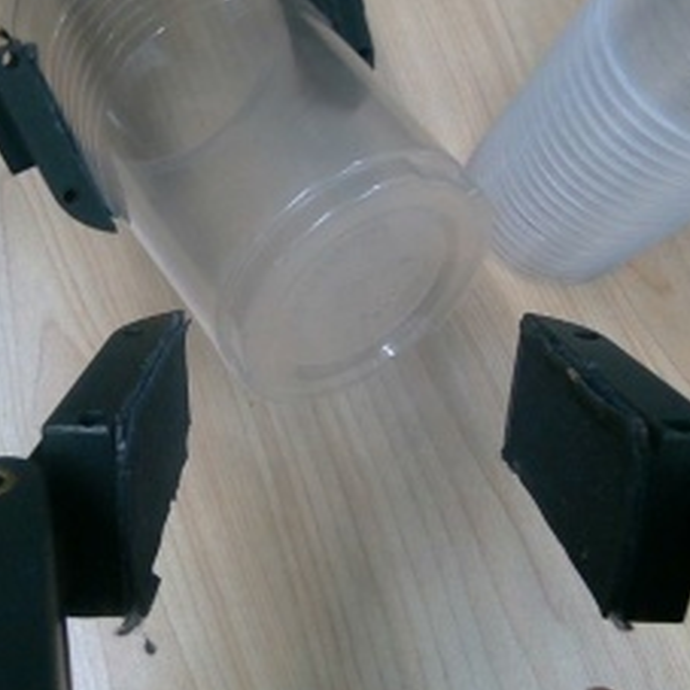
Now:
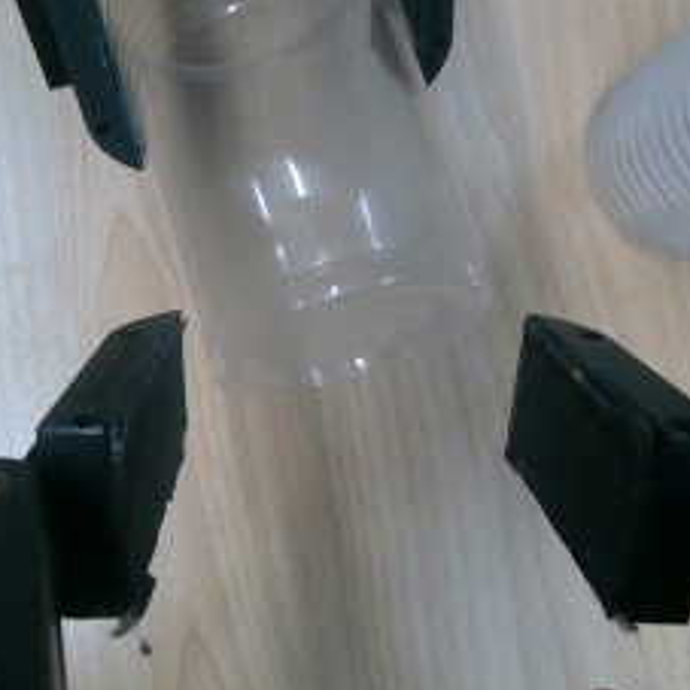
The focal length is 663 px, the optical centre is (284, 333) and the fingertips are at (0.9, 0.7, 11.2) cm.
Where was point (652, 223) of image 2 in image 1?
[538, 255]
